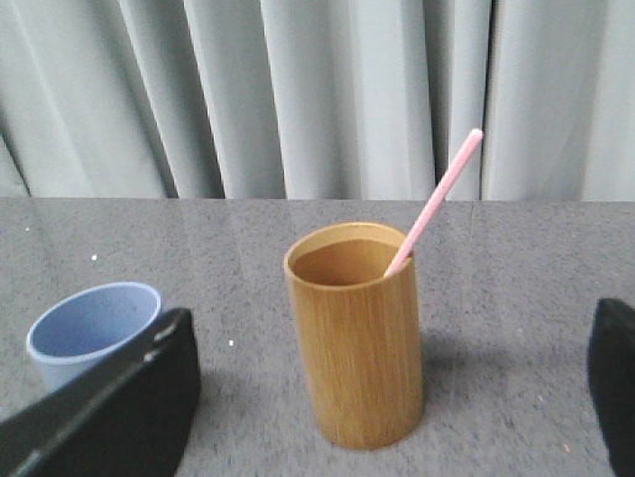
- If this photo were mirrored left-to-right, would the thin pale pink chopstick at (x=476, y=135) then appear to the right of the blue cup at (x=100, y=319)?
- no
- If the screen darkens row by row starting at the bottom, which of the thin pale pink chopstick at (x=476, y=135) or the blue cup at (x=100, y=319) goes dark first?
- the blue cup
- If you cut out the thin pale pink chopstick at (x=476, y=135) and the blue cup at (x=100, y=319) and pasted them in a row keeping their left-to-right order, which would be leftmost, the blue cup at (x=100, y=319) or the thin pale pink chopstick at (x=476, y=135)?
- the blue cup
- To crop the bamboo cup at (x=358, y=325) out of the photo while keeping the thin pale pink chopstick at (x=476, y=135), which edge should you trim from: bottom or top?
- bottom
